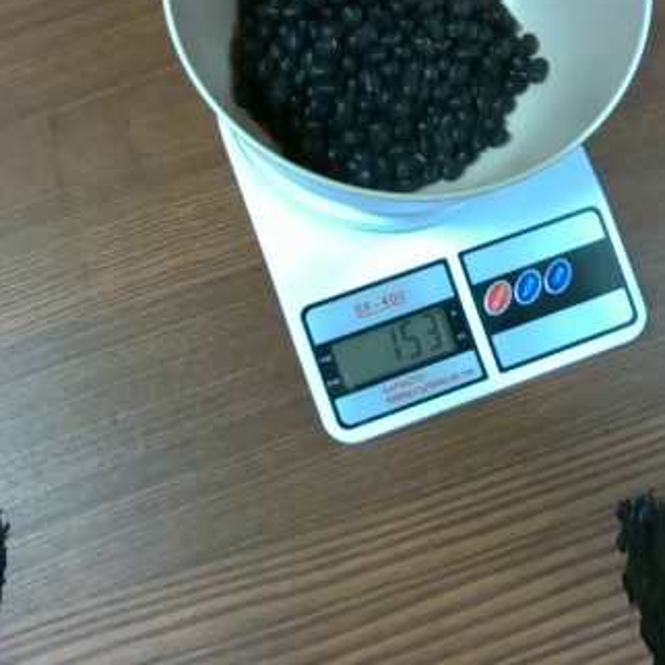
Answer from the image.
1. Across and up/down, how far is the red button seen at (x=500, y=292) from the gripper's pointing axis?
To line the gripper up with the red button seen at (x=500, y=292) in its own frame, it should move 7.5 centimetres right and 5.6 centimetres down.
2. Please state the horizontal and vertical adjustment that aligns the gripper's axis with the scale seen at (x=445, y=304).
To line the gripper up with the scale seen at (x=445, y=304) in its own frame, it should move 5.0 centimetres right and 6.0 centimetres down.
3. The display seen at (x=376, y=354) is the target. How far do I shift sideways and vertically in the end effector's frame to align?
Aligning the claw with the display seen at (x=376, y=354) in the tool frame takes 2.0 centimetres right and 7.7 centimetres down.
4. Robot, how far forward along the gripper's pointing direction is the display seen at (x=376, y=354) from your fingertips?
About 17.7 centimetres, forward only.
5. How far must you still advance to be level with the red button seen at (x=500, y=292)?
Approx. 19.3 centimetres.
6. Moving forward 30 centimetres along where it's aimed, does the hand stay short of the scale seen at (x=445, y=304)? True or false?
false
